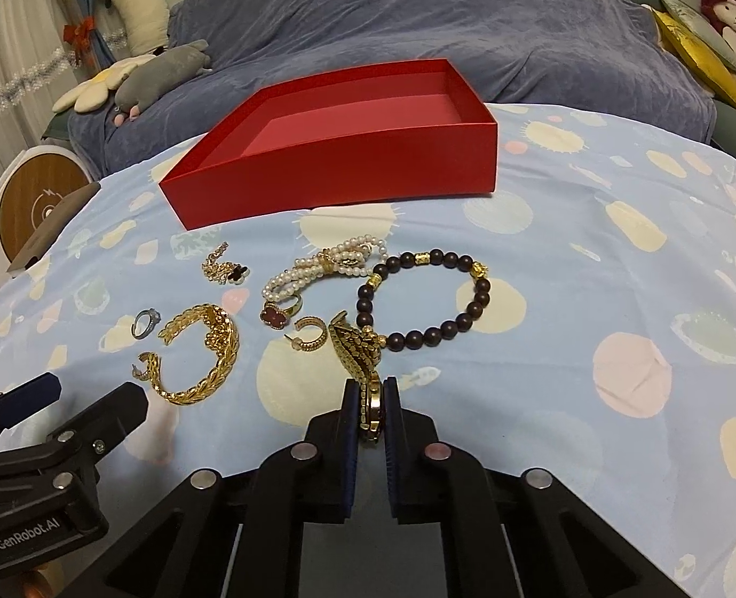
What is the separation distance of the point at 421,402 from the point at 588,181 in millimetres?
212

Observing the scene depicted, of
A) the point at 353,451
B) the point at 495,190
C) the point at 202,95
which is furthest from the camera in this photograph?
the point at 202,95

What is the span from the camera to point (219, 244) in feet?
0.700

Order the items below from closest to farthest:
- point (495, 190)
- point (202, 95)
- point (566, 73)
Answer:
point (495, 190)
point (566, 73)
point (202, 95)

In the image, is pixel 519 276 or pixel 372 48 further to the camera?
pixel 372 48

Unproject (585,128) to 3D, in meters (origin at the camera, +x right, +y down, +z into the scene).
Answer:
(0.238, -0.188, 0.266)

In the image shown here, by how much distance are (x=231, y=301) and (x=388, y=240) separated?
0.318 feet

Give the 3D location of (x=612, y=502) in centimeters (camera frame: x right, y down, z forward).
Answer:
(9.3, 7.7, 8.0)

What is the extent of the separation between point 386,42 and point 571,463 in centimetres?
95.6

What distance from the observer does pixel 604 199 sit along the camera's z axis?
18.2cm

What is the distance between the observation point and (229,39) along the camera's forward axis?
3.211 ft

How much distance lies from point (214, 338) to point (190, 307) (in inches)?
1.37

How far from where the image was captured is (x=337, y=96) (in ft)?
1.165

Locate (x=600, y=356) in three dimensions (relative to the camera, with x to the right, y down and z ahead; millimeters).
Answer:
(105, 26, 120)

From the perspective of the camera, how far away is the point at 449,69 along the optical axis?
11.26 inches

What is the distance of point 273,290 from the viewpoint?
176 millimetres

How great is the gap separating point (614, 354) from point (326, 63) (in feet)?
2.813

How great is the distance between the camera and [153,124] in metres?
0.777

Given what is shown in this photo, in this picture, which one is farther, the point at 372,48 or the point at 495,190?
the point at 372,48

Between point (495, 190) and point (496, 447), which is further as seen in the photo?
point (495, 190)

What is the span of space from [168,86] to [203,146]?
1062mm

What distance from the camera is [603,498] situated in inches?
3.25

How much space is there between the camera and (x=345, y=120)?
0.324m
